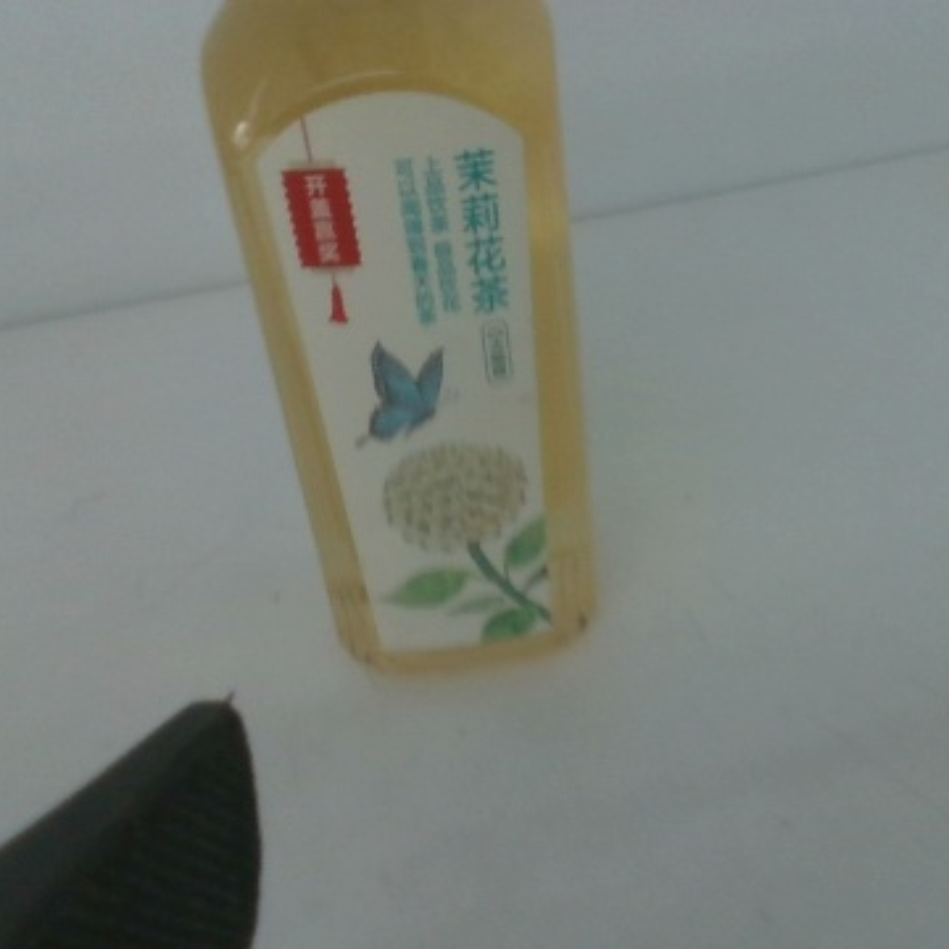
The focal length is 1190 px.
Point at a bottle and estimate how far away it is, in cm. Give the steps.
Pixel: (423, 344)
Edges: (268, 343), (573, 316)
Apparent size = √((573 − 268)² + (343 − 316)²) = 306 px
Real size ≈ 5.6 cm
Distance from the camera = focal length × real size ÷ apparent size = 1190 × 5.6 ÷ 306 = 21.8 cm
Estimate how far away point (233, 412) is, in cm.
35.7
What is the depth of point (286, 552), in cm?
30.2
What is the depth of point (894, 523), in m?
0.30
